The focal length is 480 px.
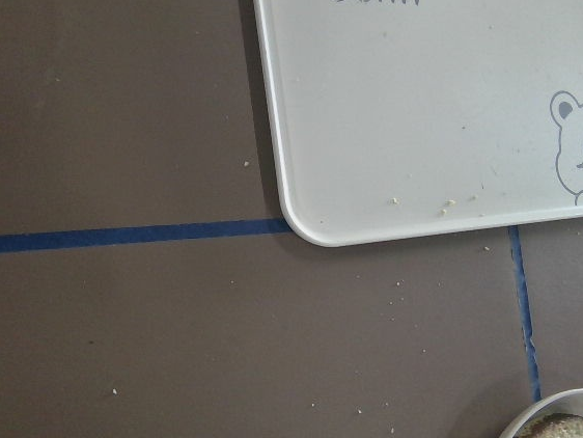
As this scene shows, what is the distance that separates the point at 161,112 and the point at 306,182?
0.103 metres

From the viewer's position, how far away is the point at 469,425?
1.121 ft

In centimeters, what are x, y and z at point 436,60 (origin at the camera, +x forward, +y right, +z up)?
(37.6, 11.2, 12.2)

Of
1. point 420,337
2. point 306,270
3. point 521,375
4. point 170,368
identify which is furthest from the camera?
point 521,375

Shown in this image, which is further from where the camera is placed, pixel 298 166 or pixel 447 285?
pixel 447 285

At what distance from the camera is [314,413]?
1.008 feet

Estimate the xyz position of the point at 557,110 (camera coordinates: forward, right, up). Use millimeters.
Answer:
(412, 227, 93)

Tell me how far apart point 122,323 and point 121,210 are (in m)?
0.066

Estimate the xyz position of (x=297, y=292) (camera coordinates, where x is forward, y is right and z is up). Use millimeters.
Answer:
(315, 4, -48)

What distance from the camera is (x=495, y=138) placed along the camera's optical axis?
0.385 meters

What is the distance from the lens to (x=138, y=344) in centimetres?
28.0

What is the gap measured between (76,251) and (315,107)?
18.0 centimetres

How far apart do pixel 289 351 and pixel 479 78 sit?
0.859 ft

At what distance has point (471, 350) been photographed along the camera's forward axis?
0.352 m

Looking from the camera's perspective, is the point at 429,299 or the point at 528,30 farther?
the point at 528,30

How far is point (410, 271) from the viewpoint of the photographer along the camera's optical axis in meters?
0.345

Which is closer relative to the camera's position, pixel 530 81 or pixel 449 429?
pixel 449 429

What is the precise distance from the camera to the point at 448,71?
0.379 m

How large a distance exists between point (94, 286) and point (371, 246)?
0.181m

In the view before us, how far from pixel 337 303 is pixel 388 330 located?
0.140ft

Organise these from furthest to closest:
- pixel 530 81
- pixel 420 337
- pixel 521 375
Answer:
pixel 530 81 → pixel 521 375 → pixel 420 337

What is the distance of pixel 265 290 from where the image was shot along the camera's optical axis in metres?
0.308

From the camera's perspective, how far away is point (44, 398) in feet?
0.855
